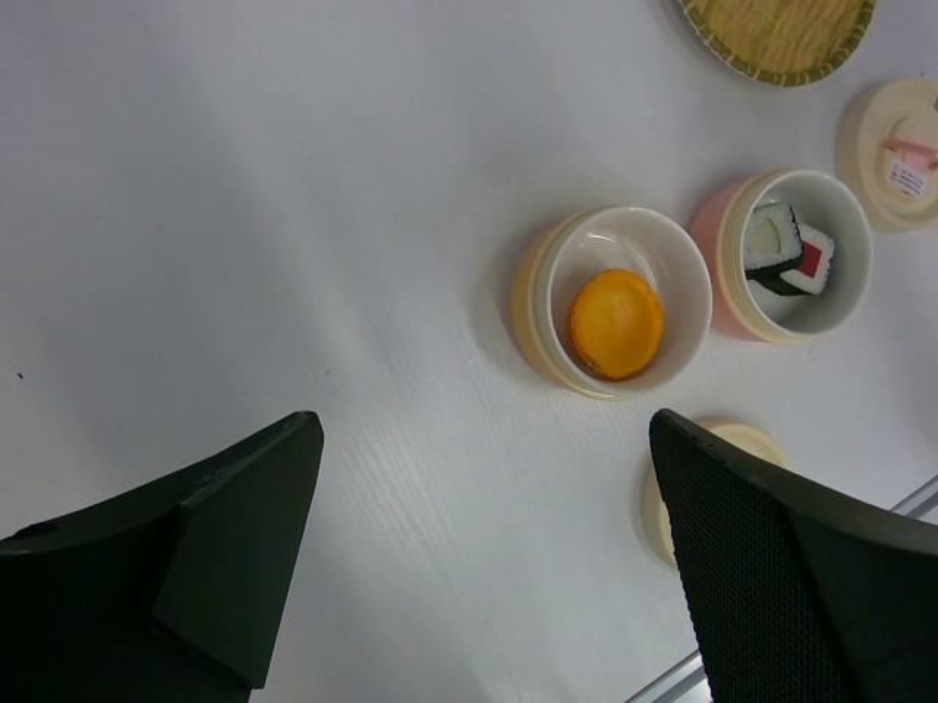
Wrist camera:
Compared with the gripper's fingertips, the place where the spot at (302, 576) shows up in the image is lower.
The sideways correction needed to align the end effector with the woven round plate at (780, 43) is 21.2cm right.
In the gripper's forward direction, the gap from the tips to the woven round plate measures 34.8cm.
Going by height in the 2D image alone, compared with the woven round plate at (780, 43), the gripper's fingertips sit lower.
